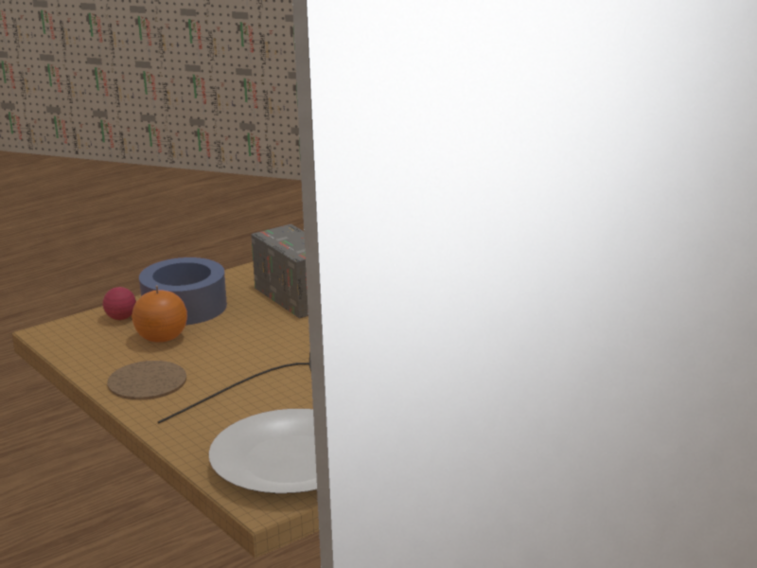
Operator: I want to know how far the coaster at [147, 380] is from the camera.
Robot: 162 cm
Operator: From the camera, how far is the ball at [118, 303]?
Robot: 176 cm
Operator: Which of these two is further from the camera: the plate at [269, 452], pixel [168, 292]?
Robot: pixel [168, 292]
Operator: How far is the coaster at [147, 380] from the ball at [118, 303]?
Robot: 17 cm
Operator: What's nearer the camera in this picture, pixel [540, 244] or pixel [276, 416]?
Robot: pixel [540, 244]
